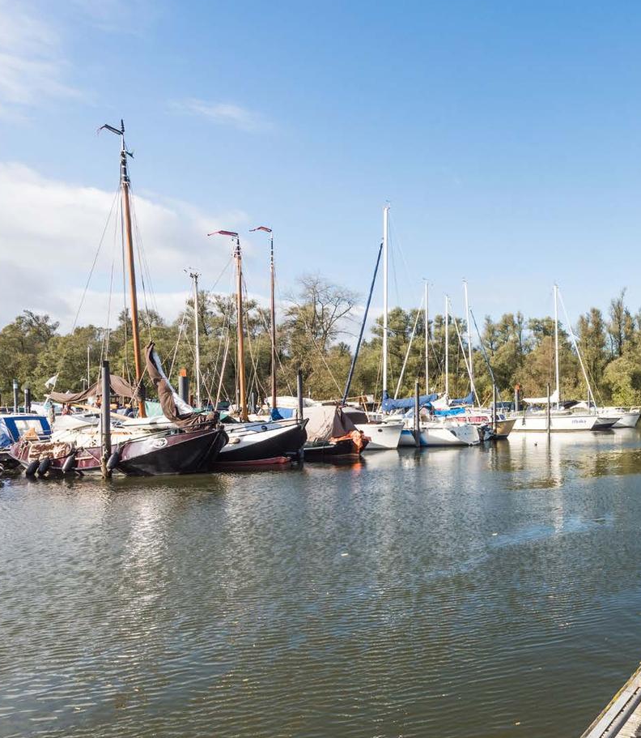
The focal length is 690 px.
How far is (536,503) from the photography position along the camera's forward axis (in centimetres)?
2193

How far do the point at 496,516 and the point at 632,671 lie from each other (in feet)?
36.9

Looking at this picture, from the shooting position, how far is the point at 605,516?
19.3 metres

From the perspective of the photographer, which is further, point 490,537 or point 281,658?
point 490,537

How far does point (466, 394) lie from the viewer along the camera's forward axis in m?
74.4

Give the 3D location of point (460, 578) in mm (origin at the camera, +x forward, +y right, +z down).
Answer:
(13087, 2622, 3922)

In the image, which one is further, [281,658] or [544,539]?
[544,539]

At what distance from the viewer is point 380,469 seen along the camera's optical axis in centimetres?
3291

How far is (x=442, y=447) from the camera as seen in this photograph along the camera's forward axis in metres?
44.6

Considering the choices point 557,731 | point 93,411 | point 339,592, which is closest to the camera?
point 557,731

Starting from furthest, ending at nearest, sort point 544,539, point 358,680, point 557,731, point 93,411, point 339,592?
point 93,411, point 544,539, point 339,592, point 358,680, point 557,731

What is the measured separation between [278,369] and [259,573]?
193 feet

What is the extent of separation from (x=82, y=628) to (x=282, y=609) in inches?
121

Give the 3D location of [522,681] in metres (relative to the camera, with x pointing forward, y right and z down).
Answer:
(8.40, 2.43, 3.75)

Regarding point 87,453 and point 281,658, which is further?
point 87,453

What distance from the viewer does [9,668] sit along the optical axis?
9.35 m

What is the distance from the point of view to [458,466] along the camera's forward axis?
112 feet

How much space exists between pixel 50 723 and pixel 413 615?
5.43 metres

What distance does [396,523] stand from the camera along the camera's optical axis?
18.9 meters

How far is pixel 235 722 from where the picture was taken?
7680 mm

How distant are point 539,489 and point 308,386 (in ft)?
152

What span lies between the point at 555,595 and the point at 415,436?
32840 mm

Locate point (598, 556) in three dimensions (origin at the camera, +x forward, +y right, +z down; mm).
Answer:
(14576, 5846, 3937)
